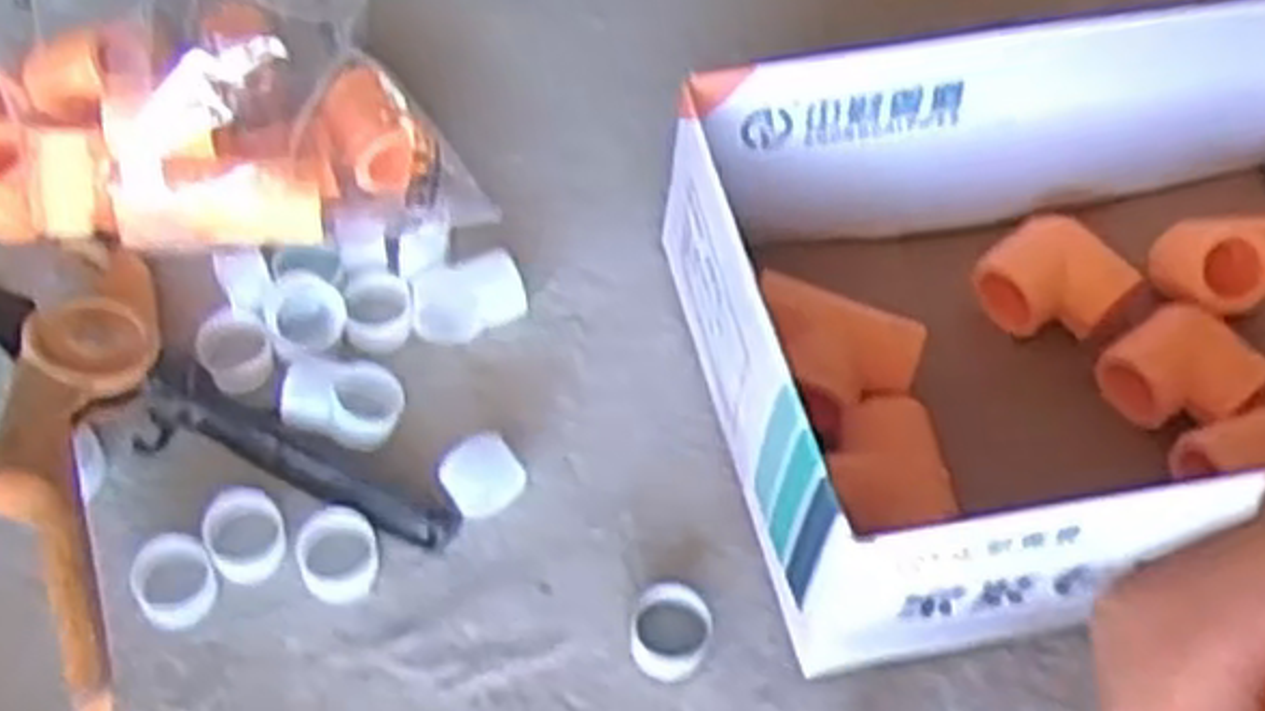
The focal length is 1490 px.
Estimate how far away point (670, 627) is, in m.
0.51
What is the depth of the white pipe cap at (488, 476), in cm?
54.4
